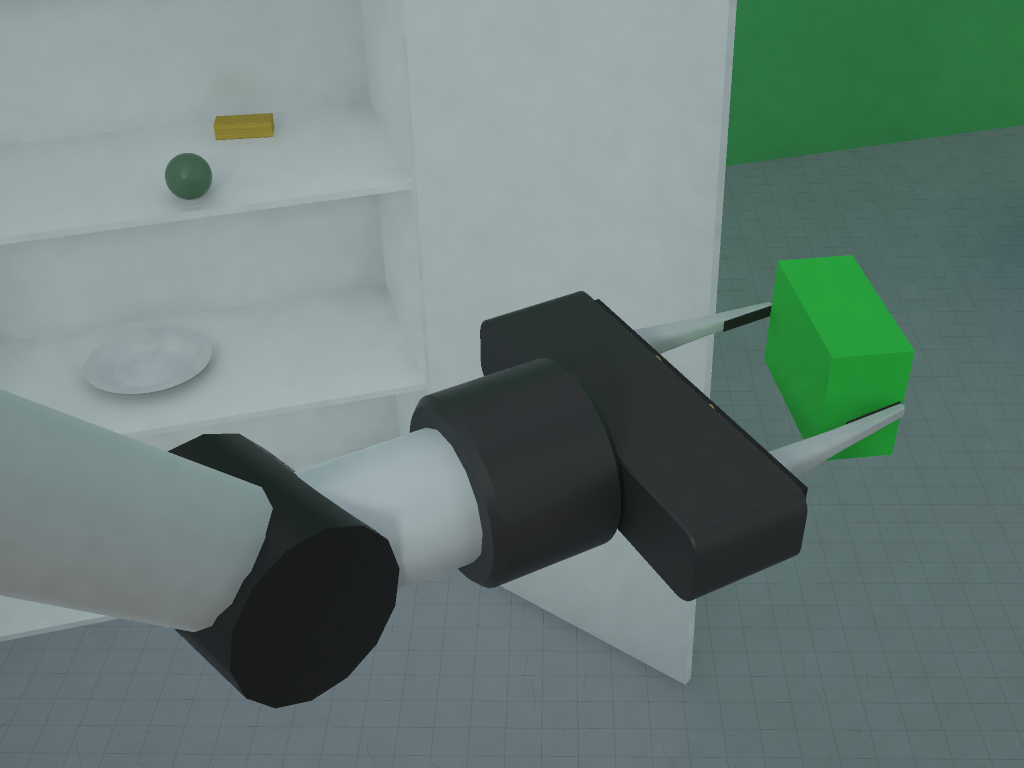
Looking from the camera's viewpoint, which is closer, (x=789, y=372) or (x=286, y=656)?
(x=286, y=656)

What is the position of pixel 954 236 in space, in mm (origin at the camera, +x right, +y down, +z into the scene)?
(948, -316, 2817)

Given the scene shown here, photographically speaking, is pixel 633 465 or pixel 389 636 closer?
pixel 633 465

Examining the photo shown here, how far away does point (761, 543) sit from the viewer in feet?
1.405

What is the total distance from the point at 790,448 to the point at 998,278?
93.51 inches

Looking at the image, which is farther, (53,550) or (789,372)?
(789,372)

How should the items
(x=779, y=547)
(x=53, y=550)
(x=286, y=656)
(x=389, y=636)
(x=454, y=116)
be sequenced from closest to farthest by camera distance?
1. (x=53, y=550)
2. (x=286, y=656)
3. (x=779, y=547)
4. (x=454, y=116)
5. (x=389, y=636)

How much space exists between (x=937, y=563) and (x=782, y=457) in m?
1.585

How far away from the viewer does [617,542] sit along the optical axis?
1.701m

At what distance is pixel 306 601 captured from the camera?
0.398 meters

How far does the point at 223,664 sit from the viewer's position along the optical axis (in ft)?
1.276

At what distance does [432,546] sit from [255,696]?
0.238 feet

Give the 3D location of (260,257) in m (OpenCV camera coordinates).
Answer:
(-0.377, -0.190, 1.970)

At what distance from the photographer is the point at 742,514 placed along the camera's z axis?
0.423 m

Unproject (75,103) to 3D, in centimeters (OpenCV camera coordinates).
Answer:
(-59.1, -38.0, 178.0)

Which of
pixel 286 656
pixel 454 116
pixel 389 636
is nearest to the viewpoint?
pixel 286 656

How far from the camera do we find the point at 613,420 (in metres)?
0.460

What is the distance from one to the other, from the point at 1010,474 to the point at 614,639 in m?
0.759

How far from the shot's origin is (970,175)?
307.7cm

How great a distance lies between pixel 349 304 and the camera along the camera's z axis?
2001 mm

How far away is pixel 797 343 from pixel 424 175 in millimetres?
1165

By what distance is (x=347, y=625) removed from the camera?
0.415 m

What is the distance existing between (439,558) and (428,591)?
150.2 centimetres
